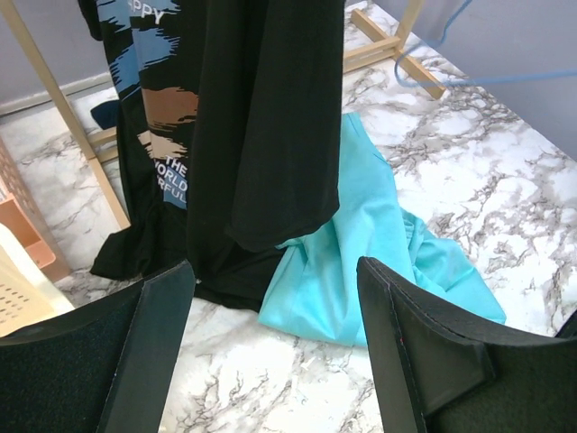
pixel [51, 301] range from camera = 25 cm.
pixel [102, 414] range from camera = 8 cm.
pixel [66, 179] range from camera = 48 cm.
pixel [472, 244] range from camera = 52 cm.
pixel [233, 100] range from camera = 24 cm.
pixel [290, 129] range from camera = 23 cm.
